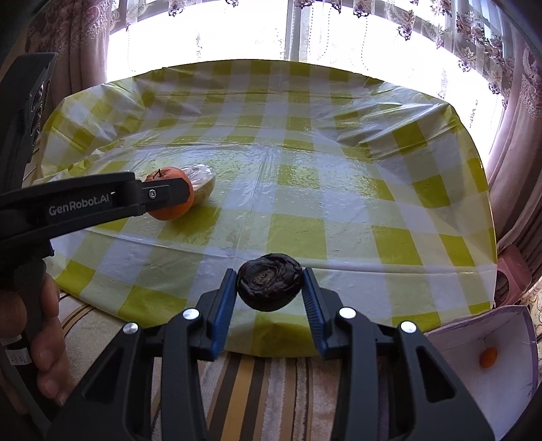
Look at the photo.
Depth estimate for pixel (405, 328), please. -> Around 6.1 cm
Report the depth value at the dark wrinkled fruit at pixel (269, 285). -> Around 11.1 cm
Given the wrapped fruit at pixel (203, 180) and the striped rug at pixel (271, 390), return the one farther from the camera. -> The wrapped fruit
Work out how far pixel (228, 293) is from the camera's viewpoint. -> Around 9.7 cm
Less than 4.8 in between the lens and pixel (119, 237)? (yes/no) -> No
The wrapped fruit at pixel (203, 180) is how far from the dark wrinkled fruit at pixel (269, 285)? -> Around 14.6 cm
